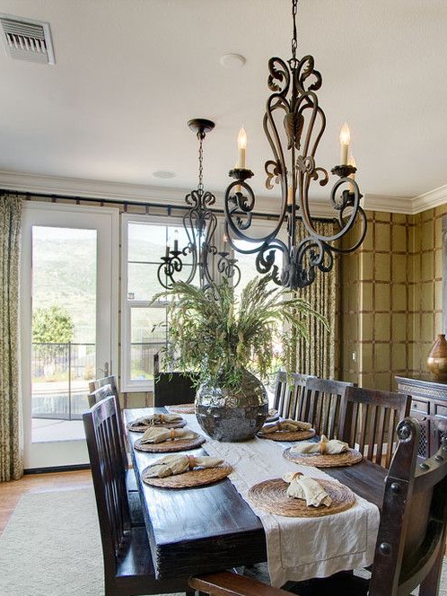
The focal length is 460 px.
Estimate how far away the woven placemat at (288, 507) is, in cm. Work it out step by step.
Edge pixels: (246, 496), (356, 498)
Actual span ~ 34.8 cm
Span in pixels = sqrt((356 - 246)**2 + (498 - 496)**2) = 110 px
Distance from the camera = focal length * actual span / span in pixels = 460 * 34.8 / 110 = 145.5 cm
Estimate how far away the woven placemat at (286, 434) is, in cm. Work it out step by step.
Edge pixels: (259, 437), (315, 434)
Actual span ~ 27.8 cm
Span in pixels = sqrt((315 - 259)**2 + (437 - 434)**2) = 56 px
Distance from the camera = focal length * actual span / span in pixels = 460 * 27.8 / 56 = 228.4 cm
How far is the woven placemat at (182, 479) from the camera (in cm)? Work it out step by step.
Edge pixels: (148, 486), (232, 469)
Actual span ~ 31.0 cm
Span in pixels = sqrt((232 - 148)**2 + (486 - 469)**2) = 86 px
Distance from the camera = focal length * actual span / span in pixels = 460 * 31.0 / 86 = 165.8 cm
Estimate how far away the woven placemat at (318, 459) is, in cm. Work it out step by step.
Edge pixels: (284, 457), (362, 457)
Actual span ~ 31.9 cm
Span in pixels = 362 - 284 = 78 px
Distance from the camera = focal length * actual span / span in pixels = 460 * 31.9 / 78 = 188.1 cm
